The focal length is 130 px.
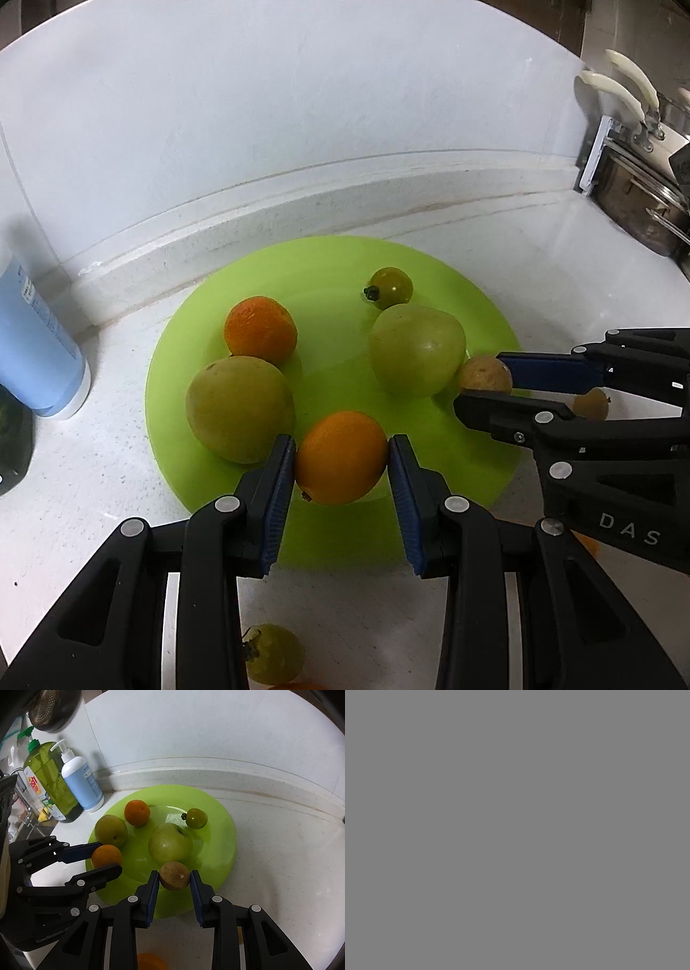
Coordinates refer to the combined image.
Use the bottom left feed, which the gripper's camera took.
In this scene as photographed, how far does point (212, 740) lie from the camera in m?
0.178

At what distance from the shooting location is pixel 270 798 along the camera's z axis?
0.710 feet

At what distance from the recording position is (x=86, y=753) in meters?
0.225

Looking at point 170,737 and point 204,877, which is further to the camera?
point 170,737

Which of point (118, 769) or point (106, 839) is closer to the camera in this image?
point (106, 839)

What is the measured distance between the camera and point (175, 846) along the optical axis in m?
0.131

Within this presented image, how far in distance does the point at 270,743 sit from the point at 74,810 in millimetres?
440

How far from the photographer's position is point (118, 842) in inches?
6.70

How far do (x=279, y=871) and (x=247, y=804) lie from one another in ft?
0.431

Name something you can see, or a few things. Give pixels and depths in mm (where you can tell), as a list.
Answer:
- white counter (280,862): 143 mm
- green soap bottle (51,780)
- white-blue pump bottle (82,785): 205 mm
- brown fruit (174,876): 111 mm
- small green tomato (196,818): 174 mm
- green apple (170,843): 132 mm

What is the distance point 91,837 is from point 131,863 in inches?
3.58

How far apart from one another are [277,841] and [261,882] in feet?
0.254

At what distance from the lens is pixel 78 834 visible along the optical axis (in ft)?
0.763

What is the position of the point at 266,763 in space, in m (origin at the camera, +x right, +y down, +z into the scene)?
(0.176, -0.142, 0.178)

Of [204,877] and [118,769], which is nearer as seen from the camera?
[204,877]

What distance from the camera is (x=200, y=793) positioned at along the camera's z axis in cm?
21.2

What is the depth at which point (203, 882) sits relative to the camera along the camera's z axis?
0.133 meters

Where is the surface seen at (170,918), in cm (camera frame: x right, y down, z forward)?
(-0.4, 9.0, 13.0)
